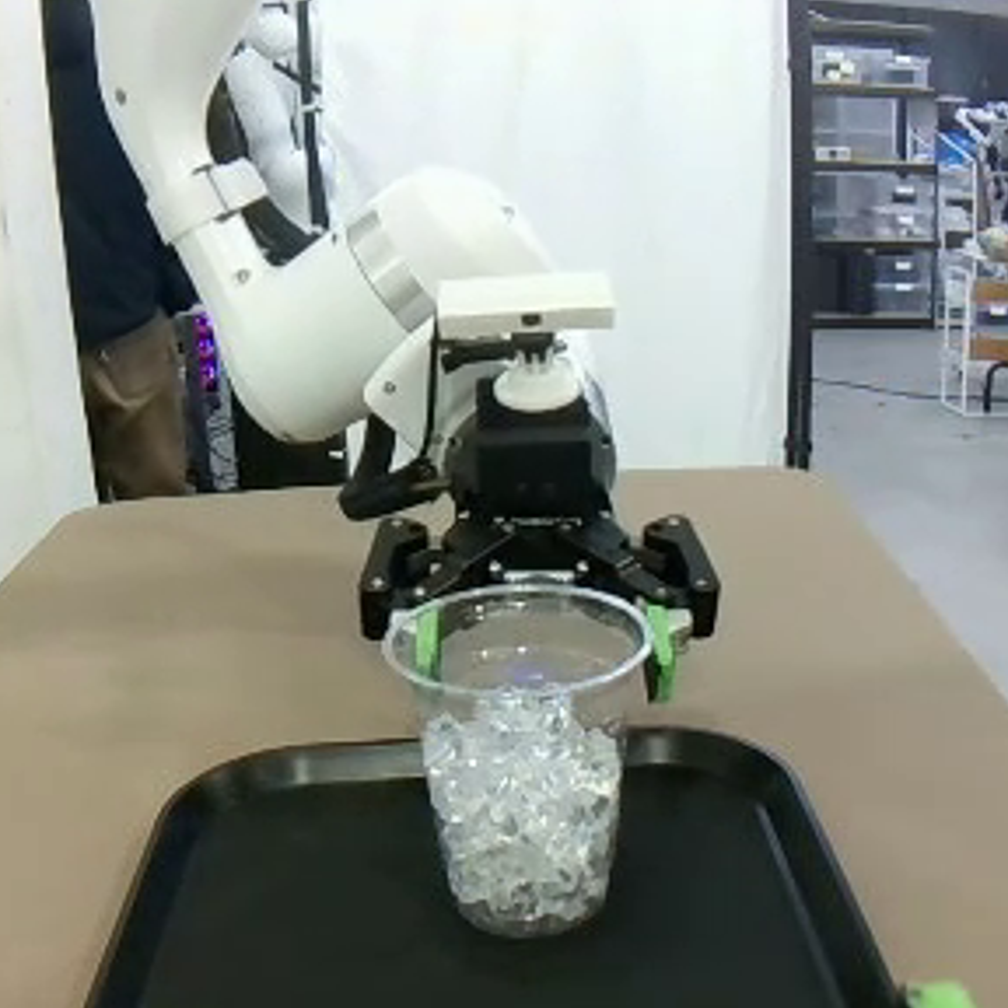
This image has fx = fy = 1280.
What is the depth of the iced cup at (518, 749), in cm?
45.1
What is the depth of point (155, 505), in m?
0.982
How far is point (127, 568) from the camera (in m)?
0.839
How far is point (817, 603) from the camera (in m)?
0.658
